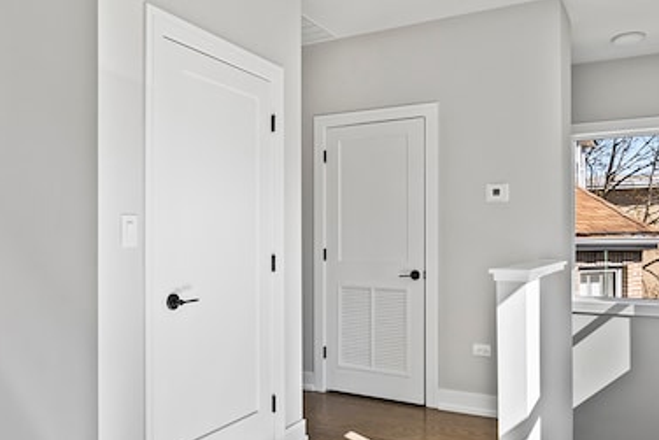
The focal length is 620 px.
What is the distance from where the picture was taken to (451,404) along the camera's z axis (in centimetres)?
411

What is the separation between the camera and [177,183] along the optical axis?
2606 millimetres

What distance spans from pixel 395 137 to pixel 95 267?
2.61 meters

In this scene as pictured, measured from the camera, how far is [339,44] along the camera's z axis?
4633 millimetres

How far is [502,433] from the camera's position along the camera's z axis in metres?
2.69

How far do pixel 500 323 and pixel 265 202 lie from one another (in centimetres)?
130

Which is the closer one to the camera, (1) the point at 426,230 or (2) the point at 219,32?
(2) the point at 219,32

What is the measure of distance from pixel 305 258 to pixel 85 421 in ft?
8.46

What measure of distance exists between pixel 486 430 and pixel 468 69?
2.30 metres

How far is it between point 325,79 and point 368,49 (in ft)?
1.32

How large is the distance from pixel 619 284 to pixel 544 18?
2.51 m

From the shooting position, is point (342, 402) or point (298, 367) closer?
point (298, 367)

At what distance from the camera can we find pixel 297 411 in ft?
11.3

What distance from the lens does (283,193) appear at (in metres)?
3.30

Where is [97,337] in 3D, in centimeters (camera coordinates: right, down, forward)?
(-83, 42, 221)

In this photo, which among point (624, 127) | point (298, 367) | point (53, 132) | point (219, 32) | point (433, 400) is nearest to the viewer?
point (53, 132)

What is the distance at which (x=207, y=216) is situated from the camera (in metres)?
2.78

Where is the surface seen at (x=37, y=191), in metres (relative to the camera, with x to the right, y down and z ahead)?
(-1.12, -0.11, 2.38)

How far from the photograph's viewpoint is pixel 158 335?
2.48m

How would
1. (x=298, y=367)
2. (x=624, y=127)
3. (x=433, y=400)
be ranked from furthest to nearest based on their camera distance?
1. (x=624, y=127)
2. (x=433, y=400)
3. (x=298, y=367)

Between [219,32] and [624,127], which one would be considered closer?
[219,32]

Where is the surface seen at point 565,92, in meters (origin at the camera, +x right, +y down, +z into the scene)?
(1.48, -0.80, 3.93)

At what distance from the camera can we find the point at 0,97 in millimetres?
2504
